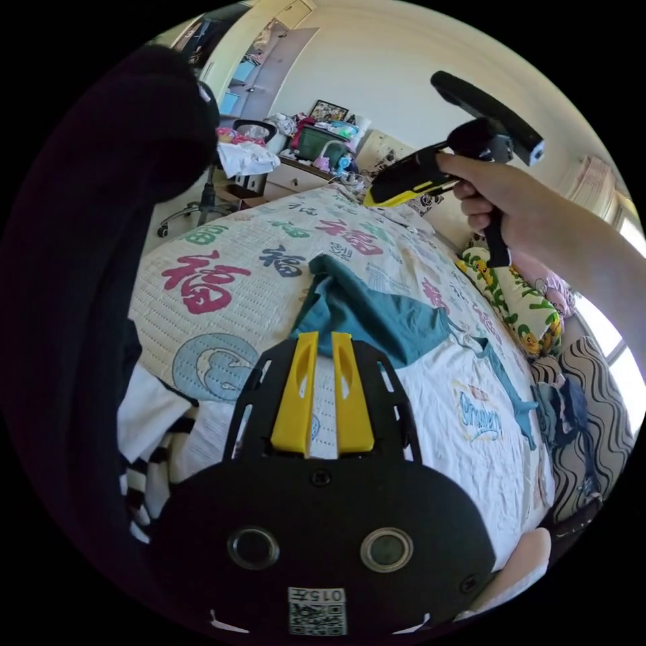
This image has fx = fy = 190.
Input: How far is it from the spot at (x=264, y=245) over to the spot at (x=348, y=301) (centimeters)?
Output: 20.5 centimetres.
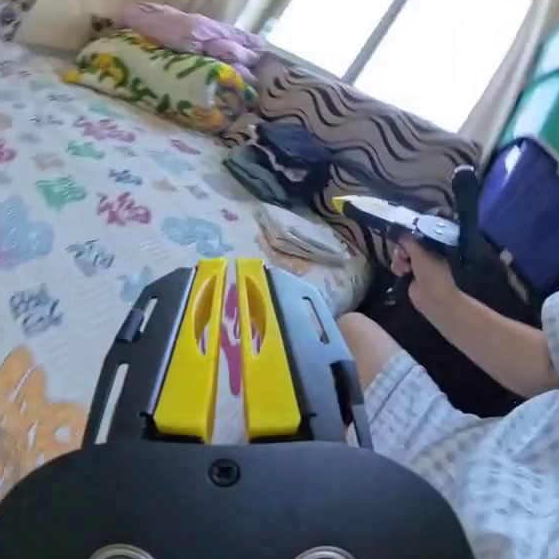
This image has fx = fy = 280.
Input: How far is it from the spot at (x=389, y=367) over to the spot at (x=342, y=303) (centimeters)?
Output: 39.0 centimetres.
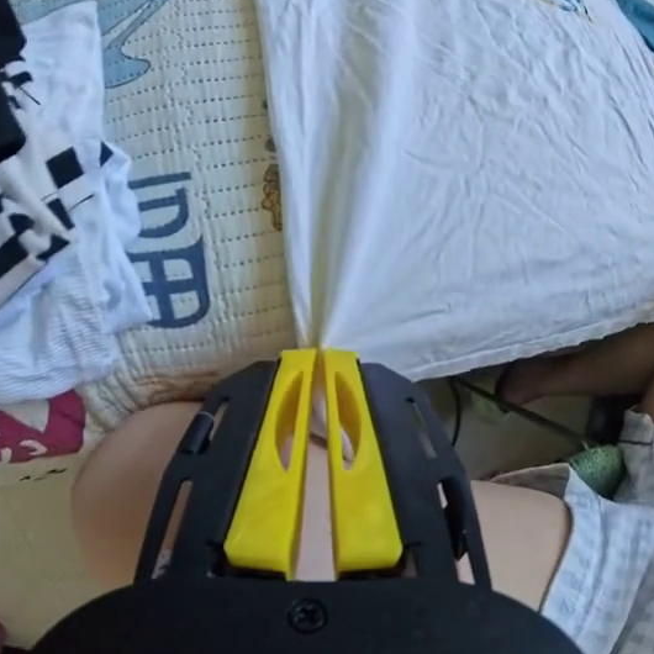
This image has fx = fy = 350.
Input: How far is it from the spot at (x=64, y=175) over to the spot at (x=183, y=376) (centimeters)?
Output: 13.1 centimetres.
